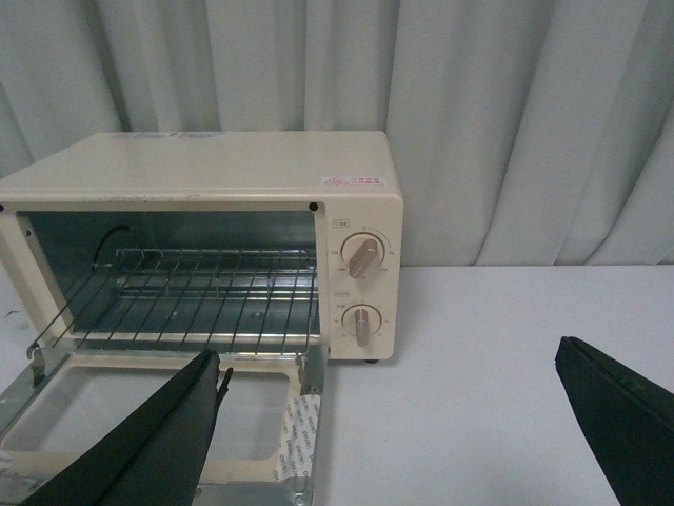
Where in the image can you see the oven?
(211, 169)

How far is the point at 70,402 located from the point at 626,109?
0.677m

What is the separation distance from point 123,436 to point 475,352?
0.450 meters

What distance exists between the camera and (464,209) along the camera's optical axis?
56.2cm

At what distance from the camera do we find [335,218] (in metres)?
0.336

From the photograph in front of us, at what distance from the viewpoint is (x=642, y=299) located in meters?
0.553

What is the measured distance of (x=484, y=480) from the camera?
13.59 inches

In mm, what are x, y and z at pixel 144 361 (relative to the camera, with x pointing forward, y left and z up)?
(419, 194, -104)

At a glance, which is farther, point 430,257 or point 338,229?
point 430,257

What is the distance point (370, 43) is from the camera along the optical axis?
1.477 ft

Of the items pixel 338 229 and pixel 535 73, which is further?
pixel 535 73

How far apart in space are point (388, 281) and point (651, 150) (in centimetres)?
39.4

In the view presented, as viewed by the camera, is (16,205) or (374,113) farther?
(374,113)

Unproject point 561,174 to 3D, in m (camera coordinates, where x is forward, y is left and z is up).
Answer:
(0.504, -0.271, 0.101)

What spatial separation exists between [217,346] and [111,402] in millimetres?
118

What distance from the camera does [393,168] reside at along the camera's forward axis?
0.382 metres

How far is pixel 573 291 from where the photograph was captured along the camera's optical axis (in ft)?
1.871

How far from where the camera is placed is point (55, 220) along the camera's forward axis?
1.315 ft
